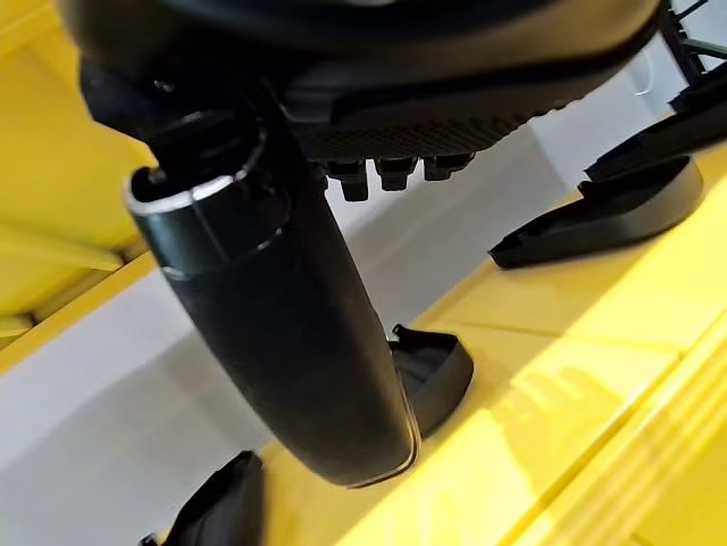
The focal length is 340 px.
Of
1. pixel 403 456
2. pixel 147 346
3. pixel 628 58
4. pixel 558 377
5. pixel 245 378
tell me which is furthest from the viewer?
pixel 147 346

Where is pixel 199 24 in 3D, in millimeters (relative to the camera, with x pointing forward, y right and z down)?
(48, -22, -35)

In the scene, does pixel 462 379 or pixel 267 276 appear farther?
pixel 462 379

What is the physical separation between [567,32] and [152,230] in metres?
0.069

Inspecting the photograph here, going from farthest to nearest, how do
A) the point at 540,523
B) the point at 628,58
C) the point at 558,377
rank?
the point at 558,377 → the point at 540,523 → the point at 628,58

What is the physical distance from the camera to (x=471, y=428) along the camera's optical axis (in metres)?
0.229

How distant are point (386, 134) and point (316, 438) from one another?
70 mm

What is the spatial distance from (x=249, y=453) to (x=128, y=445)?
1.136ft

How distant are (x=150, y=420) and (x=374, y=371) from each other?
0.717m

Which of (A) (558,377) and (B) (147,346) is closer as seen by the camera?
(A) (558,377)

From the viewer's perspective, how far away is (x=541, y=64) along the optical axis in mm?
50

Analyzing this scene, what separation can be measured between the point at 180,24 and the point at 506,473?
0.218 metres

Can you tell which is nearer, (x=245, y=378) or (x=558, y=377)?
(x=245, y=378)

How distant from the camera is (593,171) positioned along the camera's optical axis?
1.612ft

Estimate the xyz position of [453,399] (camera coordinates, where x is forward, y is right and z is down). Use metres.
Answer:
(0.260, 0.070, 0.090)

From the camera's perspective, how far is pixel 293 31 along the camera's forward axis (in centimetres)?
4.7

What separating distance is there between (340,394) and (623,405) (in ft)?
0.550

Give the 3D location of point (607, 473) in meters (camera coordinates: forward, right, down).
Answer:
(0.154, 0.111, 0.087)

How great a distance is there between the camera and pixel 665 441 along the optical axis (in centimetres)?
15.9

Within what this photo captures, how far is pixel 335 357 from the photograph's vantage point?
72 millimetres

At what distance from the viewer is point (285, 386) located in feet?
0.236

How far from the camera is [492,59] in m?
0.049

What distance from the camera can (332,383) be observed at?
74mm
